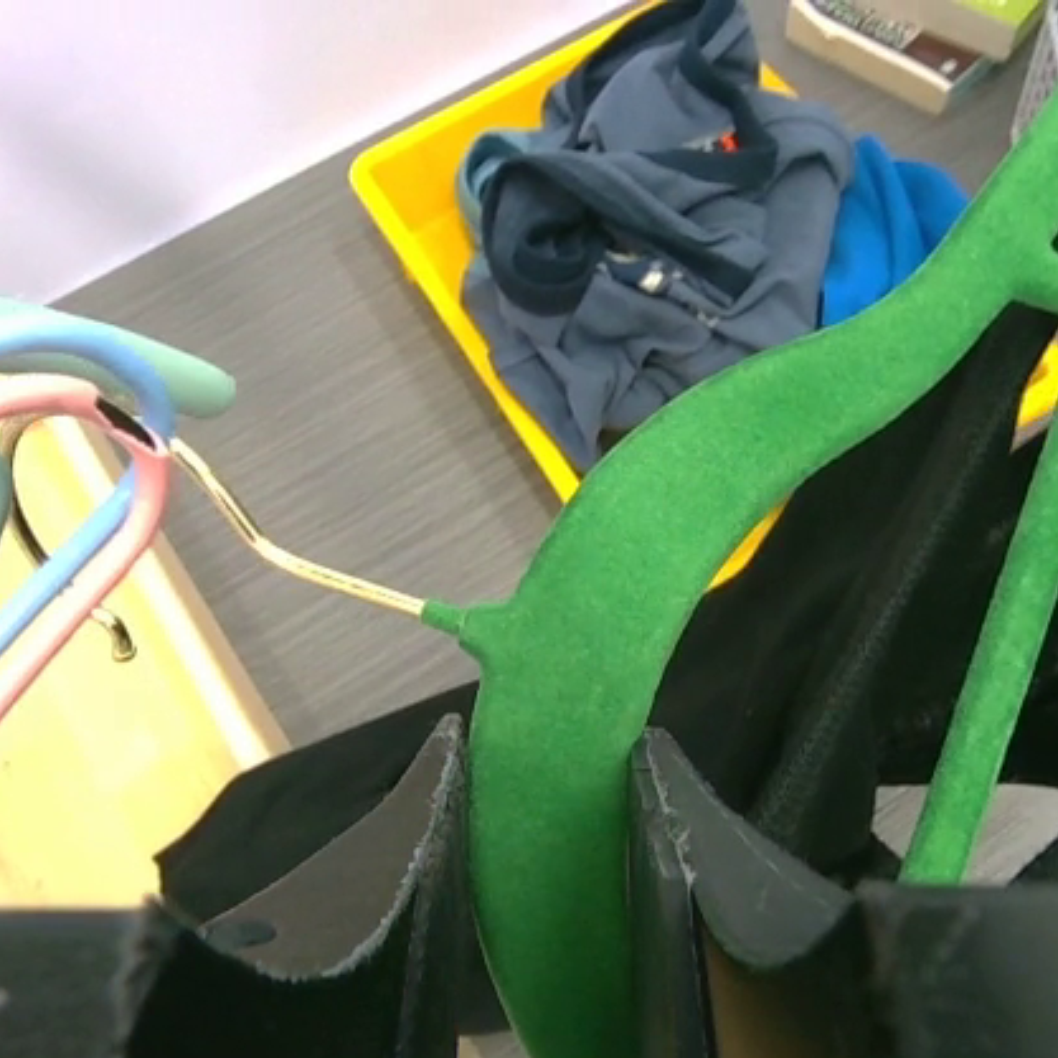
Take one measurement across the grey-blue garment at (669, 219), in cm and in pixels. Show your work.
Real size ≈ 20.0 cm
Endpoints: (497, 366), (805, 104)
Size in the image = √((805 − 497)² + (366 − 104)²) = 404 px
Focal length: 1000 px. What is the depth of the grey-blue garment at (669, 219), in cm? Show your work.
Depth = focal length × real size / size in the image = 1000 × 20.0 / 404 = 49.5 cm
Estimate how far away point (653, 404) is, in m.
0.517
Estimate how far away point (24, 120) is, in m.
0.593
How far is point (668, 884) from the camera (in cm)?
8.9
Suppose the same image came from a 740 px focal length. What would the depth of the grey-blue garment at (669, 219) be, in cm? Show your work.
Depth = focal length × real size / size in the image = 740 × 20.0 / 404 = 36.6 cm
